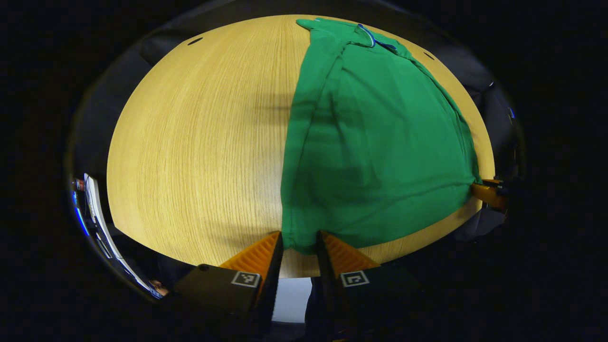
Seen from the camera, the green shirt seen at x=375, y=142 lies at a depth of 0.146 metres.
From where the picture was taken, the wooden table seen at x=190, y=142 is about 0.133 metres away.
Measured from the camera, pixel x=254, y=144 is 0.138 metres away.
The scene depth at pixel x=360, y=221 is 0.141 metres.
Measured point to point, the green shirt seen at x=375, y=142 and the wooden table seen at x=190, y=142 are 0.204 metres apart.
From pixel x=202, y=136 to pixel x=266, y=164 it is 0.083 metres.
